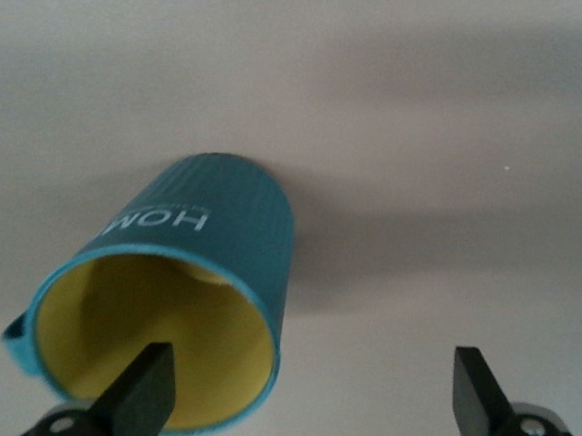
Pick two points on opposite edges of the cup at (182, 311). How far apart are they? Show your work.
True span ≈ 8.2 cm
Edge pixels: (104, 226), (262, 399)
Span in pixels = √((262 - 104)² + (399 - 226)²) = 234 px
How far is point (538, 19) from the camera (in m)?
0.209
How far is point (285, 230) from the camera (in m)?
0.219
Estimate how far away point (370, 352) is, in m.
0.282
